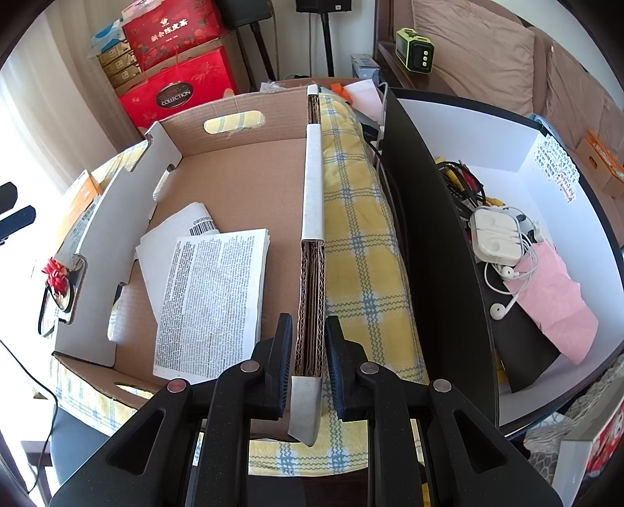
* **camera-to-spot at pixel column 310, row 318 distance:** 9.4 centimetres.
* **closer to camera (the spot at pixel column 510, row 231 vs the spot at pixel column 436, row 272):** The spot at pixel column 436, row 272.
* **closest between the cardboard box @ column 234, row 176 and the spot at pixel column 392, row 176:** The cardboard box @ column 234, row 176.
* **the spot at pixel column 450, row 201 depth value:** 12.9 centimetres.
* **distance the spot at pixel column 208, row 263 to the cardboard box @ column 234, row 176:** 10.2 centimetres.
